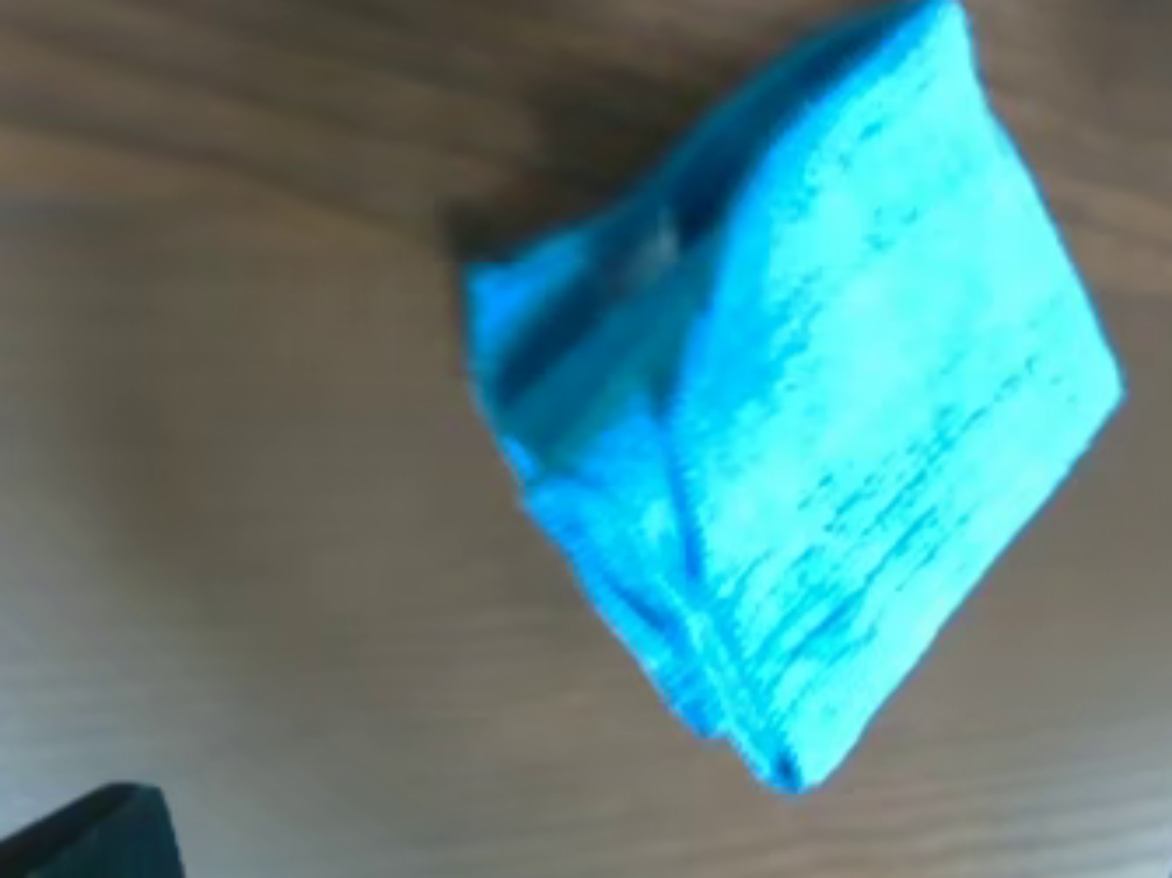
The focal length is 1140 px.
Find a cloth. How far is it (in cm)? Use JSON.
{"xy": [792, 369], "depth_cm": 23.2}
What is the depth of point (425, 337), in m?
0.243
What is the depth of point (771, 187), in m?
0.228
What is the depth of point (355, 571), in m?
0.235
